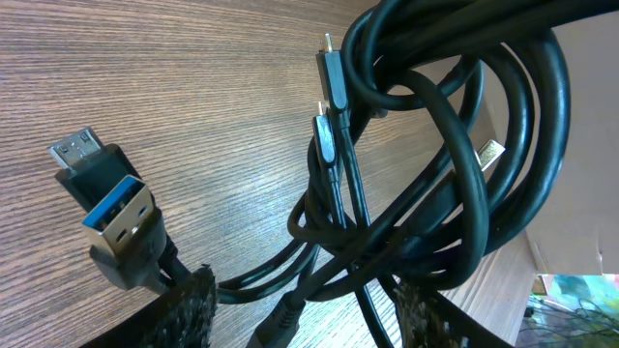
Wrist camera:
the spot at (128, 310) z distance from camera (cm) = 16.6
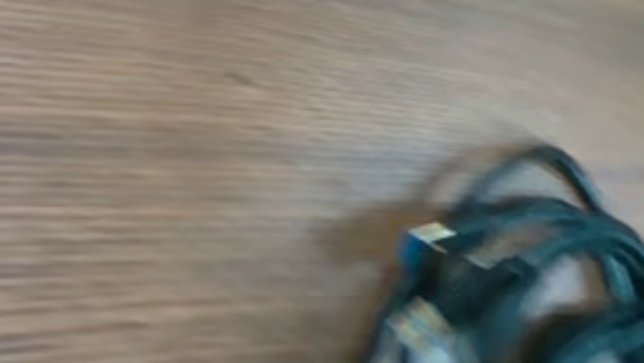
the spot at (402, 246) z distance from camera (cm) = 23.8
